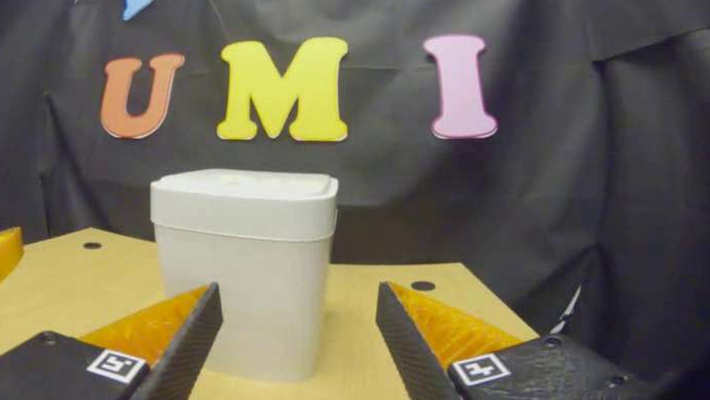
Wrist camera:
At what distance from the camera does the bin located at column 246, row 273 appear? Approximately 31.5cm.
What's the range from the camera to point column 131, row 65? Approximately 75.5cm.
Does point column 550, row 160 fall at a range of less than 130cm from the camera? Yep.
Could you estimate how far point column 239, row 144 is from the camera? Approximately 80.3cm.
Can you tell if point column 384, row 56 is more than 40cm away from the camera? Yep.
